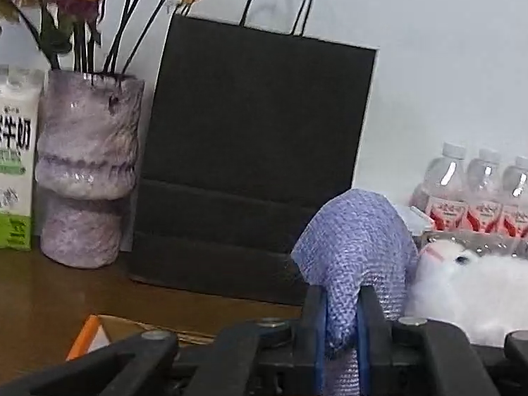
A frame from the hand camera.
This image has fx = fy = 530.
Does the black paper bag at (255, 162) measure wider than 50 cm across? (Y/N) N.
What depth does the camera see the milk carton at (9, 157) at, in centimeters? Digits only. 57.0
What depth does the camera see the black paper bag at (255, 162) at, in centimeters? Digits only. 61.7
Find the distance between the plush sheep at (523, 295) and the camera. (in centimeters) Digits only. 18.8
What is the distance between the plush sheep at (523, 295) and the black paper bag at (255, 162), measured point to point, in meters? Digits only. 0.465
